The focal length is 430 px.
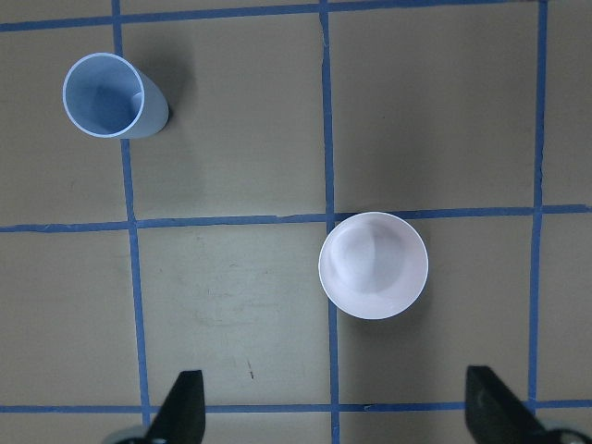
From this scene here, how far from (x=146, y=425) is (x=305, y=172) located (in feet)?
1.245

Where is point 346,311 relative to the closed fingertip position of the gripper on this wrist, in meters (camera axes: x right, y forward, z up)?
(0.041, 0.315, -0.040)

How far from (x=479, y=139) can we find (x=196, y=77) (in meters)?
0.334

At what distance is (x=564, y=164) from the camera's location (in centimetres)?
49.0

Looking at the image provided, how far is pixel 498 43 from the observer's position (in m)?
0.479

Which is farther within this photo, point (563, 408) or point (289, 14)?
point (563, 408)

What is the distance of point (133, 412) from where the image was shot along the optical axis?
1.795ft

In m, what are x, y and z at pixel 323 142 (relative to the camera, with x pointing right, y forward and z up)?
(0.029, 0.500, 0.094)

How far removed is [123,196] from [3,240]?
164mm

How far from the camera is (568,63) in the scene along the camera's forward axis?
1.568 feet

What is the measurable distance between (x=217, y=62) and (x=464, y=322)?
1.389ft

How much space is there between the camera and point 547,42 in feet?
1.565

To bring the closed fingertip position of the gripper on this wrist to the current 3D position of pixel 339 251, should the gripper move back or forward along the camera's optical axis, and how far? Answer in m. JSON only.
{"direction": "forward", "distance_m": 0.347}

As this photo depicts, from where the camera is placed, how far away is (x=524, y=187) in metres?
0.495

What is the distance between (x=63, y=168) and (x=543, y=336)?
0.611 meters

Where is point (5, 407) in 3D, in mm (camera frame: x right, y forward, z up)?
(-381, 554, -239)

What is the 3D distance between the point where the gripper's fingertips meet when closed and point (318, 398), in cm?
40.6

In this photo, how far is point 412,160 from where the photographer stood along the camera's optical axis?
0.498m

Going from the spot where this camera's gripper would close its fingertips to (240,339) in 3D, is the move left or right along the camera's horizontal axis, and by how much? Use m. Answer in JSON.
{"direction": "left", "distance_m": 0.083}

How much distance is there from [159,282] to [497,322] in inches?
16.18

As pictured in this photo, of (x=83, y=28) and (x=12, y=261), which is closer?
(x=83, y=28)

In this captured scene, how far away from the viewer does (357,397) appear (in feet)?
1.742

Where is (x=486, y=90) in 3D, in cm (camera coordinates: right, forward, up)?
(21.2, 48.5, 15.1)

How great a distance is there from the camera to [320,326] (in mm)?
524
